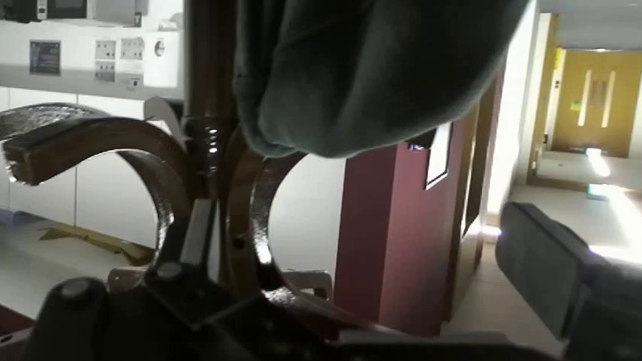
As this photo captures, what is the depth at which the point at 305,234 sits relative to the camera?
2186 millimetres

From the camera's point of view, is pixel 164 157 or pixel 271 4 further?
pixel 164 157

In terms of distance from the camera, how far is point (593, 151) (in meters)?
10.465

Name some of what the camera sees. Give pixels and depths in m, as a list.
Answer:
- dark coat (378,28): 0.190 m

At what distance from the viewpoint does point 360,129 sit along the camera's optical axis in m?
0.206

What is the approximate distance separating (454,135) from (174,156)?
242.9 centimetres

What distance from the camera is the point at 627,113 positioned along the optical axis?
10.178 m

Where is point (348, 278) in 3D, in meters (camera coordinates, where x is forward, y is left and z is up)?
(1.780, -0.088, -0.331)

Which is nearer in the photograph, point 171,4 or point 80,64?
point 171,4

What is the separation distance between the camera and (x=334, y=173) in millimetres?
2107

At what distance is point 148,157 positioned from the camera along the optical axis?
0.909 ft

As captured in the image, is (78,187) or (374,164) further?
(78,187)

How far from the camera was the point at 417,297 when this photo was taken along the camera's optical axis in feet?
7.567

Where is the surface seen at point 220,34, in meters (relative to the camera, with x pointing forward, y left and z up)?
(0.309, 0.062, 0.091)

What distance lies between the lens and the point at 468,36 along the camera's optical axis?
0.181 metres

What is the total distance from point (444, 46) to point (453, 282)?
315.7cm

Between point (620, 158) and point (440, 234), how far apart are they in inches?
361.65

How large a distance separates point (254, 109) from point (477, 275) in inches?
172.00
